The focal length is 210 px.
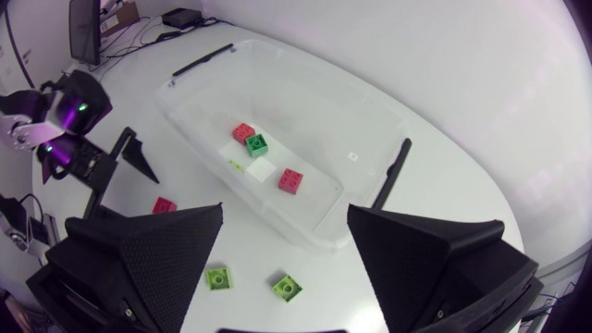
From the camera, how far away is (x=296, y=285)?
0.26m

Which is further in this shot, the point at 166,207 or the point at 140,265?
the point at 166,207

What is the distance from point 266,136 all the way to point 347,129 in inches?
7.05

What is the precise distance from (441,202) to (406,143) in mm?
286

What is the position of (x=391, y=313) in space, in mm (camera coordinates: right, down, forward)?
(40, 60, 56)

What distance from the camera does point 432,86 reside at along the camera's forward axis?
1.419 ft

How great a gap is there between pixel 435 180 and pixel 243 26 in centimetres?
84.2

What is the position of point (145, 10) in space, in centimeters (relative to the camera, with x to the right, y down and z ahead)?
(-123.0, -125.9, 117.6)

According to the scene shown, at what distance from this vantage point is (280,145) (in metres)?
0.41

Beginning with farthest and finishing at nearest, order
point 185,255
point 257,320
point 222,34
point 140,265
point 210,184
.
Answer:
point 222,34, point 210,184, point 257,320, point 185,255, point 140,265

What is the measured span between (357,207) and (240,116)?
0.34 m

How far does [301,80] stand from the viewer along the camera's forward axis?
29.1cm

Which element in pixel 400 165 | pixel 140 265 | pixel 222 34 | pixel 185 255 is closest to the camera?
pixel 140 265

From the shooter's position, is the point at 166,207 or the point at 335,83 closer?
the point at 335,83

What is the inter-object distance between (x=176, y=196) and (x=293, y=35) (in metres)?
0.60

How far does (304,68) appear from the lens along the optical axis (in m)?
0.28

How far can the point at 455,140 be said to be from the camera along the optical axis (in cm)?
46.6

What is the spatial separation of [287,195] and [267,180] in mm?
43

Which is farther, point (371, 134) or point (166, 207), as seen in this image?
point (166, 207)

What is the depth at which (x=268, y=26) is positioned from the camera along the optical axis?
65.6 centimetres

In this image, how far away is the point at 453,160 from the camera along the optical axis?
0.42 m

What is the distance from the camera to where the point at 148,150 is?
37.8 cm

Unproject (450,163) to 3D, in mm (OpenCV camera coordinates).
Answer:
(407, 19, 414)
